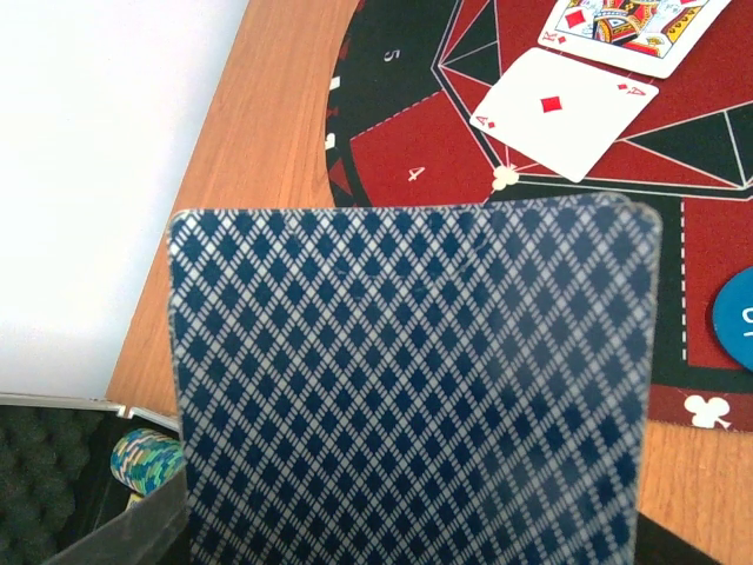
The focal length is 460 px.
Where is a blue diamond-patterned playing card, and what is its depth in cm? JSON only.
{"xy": [414, 383], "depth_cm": 5.7}
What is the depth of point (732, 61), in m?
0.219
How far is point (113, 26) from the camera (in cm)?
42.1
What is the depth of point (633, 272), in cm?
5.0
